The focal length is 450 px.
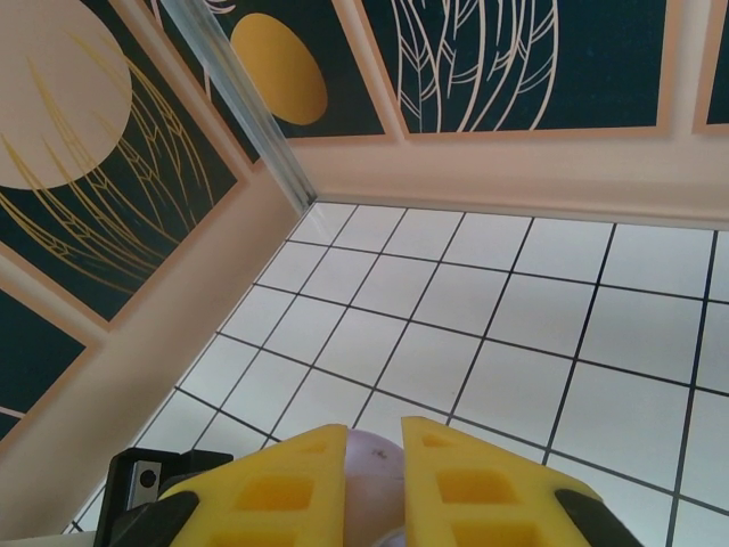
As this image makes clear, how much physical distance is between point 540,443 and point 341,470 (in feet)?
1.351

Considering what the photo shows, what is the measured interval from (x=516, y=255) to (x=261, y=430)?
1.280 ft

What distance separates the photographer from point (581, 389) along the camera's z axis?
1.446ft

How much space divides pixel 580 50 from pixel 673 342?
1.005ft

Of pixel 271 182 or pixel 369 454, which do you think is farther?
pixel 271 182

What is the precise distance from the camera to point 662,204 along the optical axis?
1.752 ft

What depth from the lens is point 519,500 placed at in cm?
6.2

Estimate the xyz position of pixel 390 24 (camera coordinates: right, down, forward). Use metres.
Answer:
(0.031, -0.303, 0.535)

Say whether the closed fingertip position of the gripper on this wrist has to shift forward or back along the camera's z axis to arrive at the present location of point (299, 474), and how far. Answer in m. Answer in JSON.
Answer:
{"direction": "back", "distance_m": 0.023}

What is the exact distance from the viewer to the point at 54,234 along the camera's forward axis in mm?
571

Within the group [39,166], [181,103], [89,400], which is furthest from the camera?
[181,103]

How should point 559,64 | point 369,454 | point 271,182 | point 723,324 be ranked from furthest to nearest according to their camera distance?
point 271,182, point 559,64, point 723,324, point 369,454

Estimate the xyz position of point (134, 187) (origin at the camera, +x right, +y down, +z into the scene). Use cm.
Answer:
(-33.0, -13.1, 64.3)

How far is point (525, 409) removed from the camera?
1.471ft

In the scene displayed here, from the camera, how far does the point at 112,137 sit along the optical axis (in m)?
0.609

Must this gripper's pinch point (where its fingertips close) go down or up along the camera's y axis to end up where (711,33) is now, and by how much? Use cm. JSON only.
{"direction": "up", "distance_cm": 24.9}

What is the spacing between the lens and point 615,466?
387mm

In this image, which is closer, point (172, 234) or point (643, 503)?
point (643, 503)

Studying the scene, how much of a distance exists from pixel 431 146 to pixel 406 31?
0.165 meters

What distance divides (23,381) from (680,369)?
0.745 meters

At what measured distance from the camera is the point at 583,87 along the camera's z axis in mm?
481

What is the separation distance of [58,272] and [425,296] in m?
0.480

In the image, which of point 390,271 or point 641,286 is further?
point 390,271

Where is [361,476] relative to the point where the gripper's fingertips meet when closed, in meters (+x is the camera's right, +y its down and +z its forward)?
(-0.003, 0.007, 0.001)

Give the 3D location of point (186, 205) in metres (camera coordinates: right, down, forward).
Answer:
(-0.282, -0.115, 0.711)

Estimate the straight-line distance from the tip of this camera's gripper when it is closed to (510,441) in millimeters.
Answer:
389

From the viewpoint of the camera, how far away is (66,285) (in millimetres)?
590
